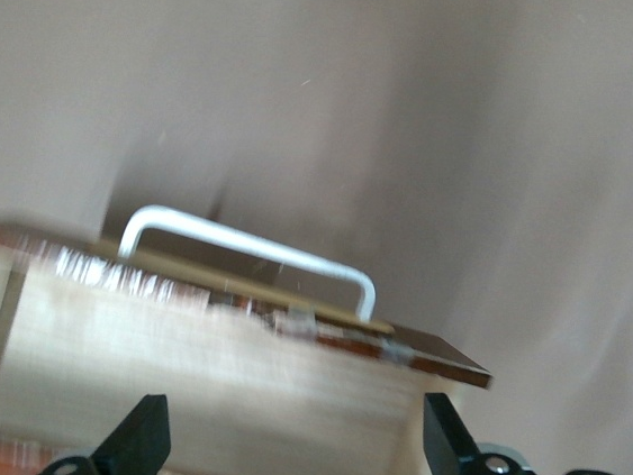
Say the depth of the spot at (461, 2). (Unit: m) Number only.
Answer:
0.424
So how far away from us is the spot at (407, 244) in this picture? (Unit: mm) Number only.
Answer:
447
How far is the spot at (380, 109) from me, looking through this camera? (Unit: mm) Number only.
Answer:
426
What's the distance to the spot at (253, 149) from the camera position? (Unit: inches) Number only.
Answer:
16.3
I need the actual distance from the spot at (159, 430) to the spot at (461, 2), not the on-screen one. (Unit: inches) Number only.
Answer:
17.6
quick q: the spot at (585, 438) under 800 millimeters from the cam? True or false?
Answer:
True.
